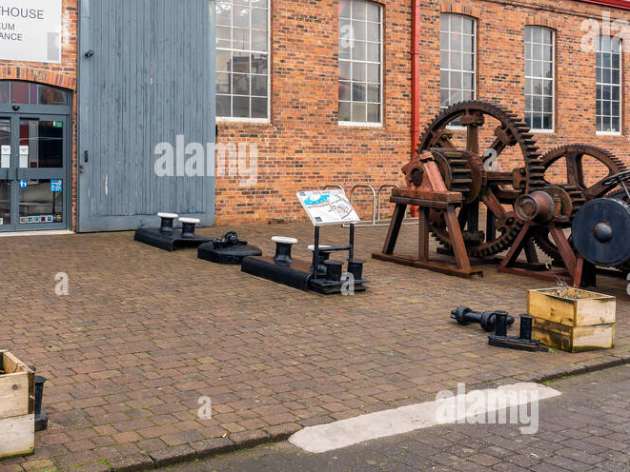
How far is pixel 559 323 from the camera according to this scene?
7.08m

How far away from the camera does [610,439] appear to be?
4889mm

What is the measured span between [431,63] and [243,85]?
5019mm

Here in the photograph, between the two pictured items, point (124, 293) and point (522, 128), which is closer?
point (124, 293)

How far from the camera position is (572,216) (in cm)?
1015

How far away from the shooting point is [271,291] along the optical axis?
889 cm

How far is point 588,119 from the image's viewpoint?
2119cm

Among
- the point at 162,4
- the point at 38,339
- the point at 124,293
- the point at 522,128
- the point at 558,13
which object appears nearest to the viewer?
the point at 38,339

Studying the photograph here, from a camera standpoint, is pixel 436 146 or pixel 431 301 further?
pixel 436 146

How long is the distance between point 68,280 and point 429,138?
6236 millimetres

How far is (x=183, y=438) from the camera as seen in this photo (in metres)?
4.36

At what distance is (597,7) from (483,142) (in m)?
5.57

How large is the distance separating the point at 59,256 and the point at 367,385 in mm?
6395

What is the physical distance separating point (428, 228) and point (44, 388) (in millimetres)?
7309

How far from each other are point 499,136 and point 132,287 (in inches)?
231

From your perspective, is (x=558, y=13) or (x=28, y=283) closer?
(x=28, y=283)

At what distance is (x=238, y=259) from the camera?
10532 millimetres

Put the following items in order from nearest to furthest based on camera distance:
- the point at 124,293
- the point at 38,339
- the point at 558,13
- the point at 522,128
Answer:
the point at 38,339 < the point at 124,293 < the point at 522,128 < the point at 558,13

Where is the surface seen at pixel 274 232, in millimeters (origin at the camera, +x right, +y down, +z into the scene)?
(-778, -65, 14329)

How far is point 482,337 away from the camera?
7314 millimetres

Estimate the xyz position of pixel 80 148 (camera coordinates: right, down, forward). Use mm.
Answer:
(-4065, -1511, 12634)

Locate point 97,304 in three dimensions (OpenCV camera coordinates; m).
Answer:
(-2.27, 0.72, 7.70)

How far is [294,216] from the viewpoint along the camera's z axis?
15650 mm
